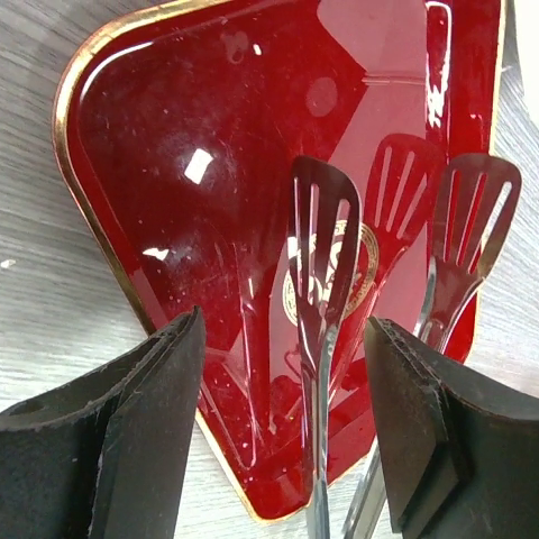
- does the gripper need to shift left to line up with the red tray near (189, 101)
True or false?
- True
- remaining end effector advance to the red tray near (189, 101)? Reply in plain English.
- The approach depth from the fingertips to the red tray near (189, 101) is about 4 centimeters.
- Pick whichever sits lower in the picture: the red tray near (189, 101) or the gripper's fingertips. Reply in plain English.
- The gripper's fingertips are lower in the picture.
